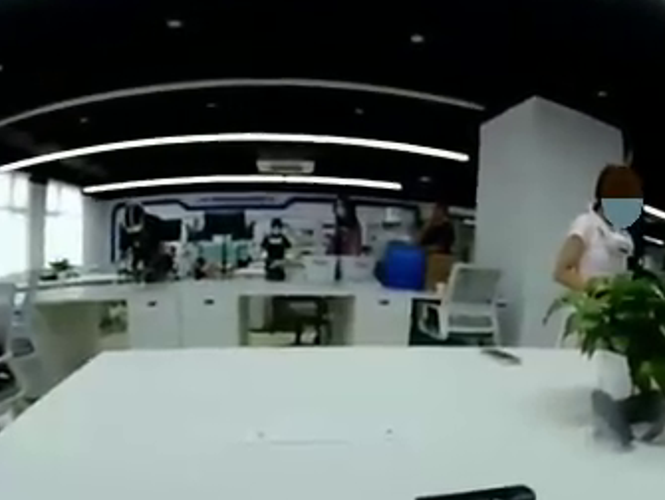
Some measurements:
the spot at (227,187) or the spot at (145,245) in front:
The spot at (145,245).
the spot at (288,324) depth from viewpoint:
3.61 m.
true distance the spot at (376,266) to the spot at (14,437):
3.06 m.
